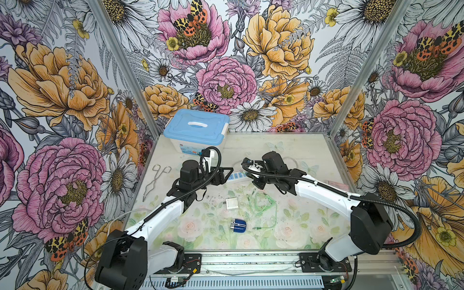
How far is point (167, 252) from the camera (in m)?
0.61
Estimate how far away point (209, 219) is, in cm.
87.4
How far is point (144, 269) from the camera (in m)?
0.44
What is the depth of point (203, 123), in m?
1.04
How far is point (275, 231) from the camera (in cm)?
84.2
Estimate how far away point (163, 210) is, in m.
0.54
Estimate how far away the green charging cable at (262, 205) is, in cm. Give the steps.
True span: about 13.0 cm
Opposite edges: (250, 207), (275, 203)
Apparent span = sqrt((275 - 250)^2 + (207 - 203)^2) = 25 px
Focal length: about 180 px
Depth = focal length * true span / apparent span = 180 * 13.0 / 25 = 93.6 cm
